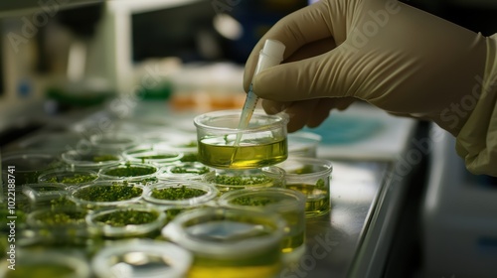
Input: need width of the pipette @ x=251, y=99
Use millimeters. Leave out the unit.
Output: 16
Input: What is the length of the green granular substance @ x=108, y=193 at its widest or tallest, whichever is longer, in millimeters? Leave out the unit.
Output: 44
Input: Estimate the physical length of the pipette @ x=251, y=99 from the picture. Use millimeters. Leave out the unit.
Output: 89
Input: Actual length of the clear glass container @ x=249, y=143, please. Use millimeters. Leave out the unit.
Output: 61
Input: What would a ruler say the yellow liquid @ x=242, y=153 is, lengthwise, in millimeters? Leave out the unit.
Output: 60
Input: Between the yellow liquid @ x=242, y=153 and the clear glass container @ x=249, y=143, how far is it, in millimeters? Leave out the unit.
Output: 9
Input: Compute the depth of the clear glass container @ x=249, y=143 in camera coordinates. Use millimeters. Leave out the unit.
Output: 637
